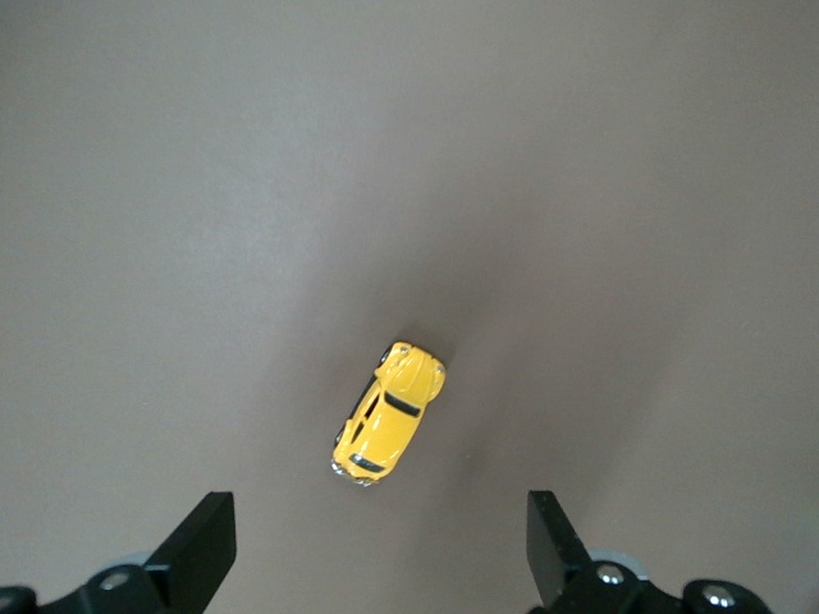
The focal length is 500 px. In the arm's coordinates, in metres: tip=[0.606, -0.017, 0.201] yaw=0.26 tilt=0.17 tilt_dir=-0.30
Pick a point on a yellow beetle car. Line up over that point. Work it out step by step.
Yellow beetle car: pixel (407, 377)
Going straight down, the gripper lands at: (359, 349)
Error right in the picture ≈ 0.032 m
Error up in the picture ≈ -0.017 m
Picture right, in the arm's axes = (cos(yaw), sin(yaw)) = (cos(0.26), sin(0.26)) = (0.966, 0.257)
Picture up, in the arm's axes = (-sin(yaw), cos(yaw)) = (-0.257, 0.966)
Move = error right × picture right + error up × picture up = 0.032 × (0.966, 0.257) + (-0.017) × (-0.257, 0.966) = (0.035, -0.008) m
Goal = tip + move = (0.606, -0.017) + (0.035, -0.008) = (0.641, -0.025) m
Distance to move = √(0.035² + (-0.008)²) = 0.036 m
Lined up before moving (within 0.02 m)? 0.036 ≥ 0.02, so no
